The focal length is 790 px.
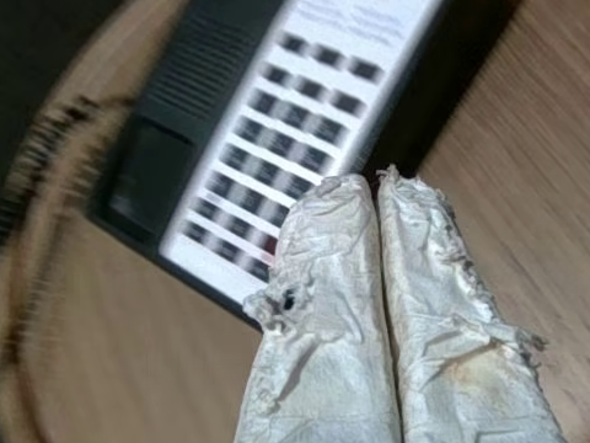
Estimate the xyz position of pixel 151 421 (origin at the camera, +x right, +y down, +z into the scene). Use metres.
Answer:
(-0.073, 0.103, 0.405)

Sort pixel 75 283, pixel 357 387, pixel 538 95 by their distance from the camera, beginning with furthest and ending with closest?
1. pixel 75 283
2. pixel 538 95
3. pixel 357 387

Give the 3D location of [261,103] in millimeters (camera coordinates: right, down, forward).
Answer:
(-16, -57, 393)

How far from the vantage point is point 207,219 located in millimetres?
394

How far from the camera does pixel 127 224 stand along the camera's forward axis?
422 millimetres

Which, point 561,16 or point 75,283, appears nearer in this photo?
point 561,16

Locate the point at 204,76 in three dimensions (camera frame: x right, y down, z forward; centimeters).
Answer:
(-4.7, -7.4, 41.8)

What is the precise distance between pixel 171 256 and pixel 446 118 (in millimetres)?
153

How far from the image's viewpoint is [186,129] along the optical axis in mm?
413

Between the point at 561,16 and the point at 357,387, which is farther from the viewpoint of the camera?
the point at 561,16

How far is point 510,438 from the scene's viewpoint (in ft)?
0.270

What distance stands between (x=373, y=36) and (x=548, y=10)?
3.50 inches

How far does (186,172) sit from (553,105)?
0.182 meters

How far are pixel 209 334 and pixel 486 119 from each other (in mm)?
174

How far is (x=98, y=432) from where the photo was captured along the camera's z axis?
41.6 centimetres

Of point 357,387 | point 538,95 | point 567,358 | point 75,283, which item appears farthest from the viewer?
point 75,283

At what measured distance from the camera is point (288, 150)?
0.377m

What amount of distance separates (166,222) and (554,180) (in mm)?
190

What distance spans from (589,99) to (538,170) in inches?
1.58

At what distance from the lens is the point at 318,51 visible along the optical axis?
0.385 metres

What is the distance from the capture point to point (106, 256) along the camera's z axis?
1.504 feet

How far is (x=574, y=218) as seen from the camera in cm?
34.7
